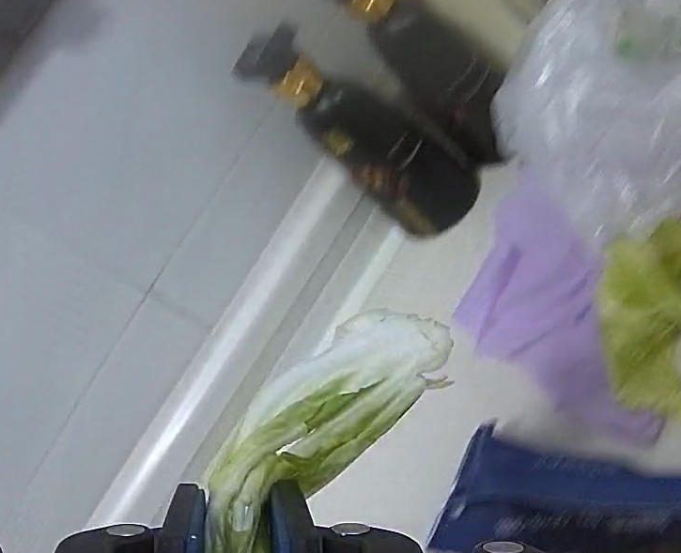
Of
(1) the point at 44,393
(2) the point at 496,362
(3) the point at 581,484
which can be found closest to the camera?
(3) the point at 581,484

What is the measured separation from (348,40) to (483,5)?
96mm

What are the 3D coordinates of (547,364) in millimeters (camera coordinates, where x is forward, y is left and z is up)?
(284, -87, -35)

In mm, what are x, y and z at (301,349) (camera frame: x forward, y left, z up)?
(443, 24, -46)

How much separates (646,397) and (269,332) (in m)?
0.246

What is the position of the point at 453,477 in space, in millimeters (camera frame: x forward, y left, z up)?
(308, -53, -90)

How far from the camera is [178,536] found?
0.321 feet

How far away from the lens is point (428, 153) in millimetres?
394

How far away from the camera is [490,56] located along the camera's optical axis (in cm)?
38.8

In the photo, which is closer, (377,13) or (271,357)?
(377,13)

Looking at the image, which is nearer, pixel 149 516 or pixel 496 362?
pixel 496 362

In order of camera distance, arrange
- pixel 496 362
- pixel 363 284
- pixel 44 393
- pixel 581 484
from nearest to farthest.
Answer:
pixel 581 484, pixel 496 362, pixel 44 393, pixel 363 284

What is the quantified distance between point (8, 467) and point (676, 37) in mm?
415

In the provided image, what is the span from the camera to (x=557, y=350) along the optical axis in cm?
28.1

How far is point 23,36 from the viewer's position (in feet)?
1.105

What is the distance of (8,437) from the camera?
1.248ft

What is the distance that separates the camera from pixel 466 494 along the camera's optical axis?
259 millimetres

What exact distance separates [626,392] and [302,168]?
0.828ft

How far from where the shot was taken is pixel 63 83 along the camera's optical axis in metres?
0.359

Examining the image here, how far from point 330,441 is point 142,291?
0.973 feet

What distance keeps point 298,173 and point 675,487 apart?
0.306m

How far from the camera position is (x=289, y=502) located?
11.4 centimetres

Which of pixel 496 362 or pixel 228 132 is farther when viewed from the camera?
pixel 228 132
